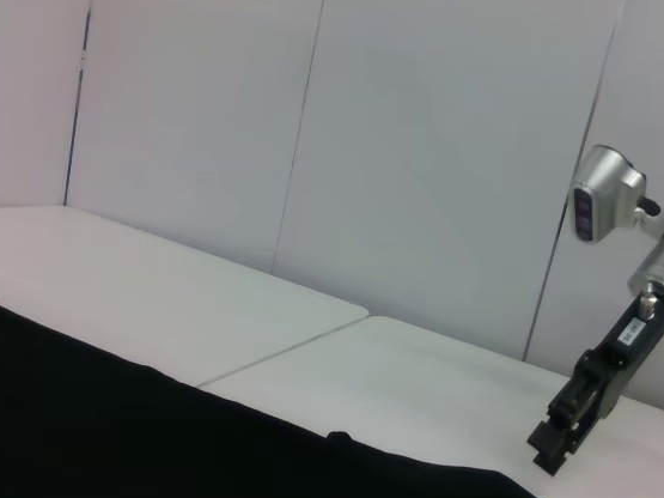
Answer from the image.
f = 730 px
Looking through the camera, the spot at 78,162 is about 112.5 centimeters away.
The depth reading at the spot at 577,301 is 83.9 centimeters.
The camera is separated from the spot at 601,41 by 79.9 centimeters.
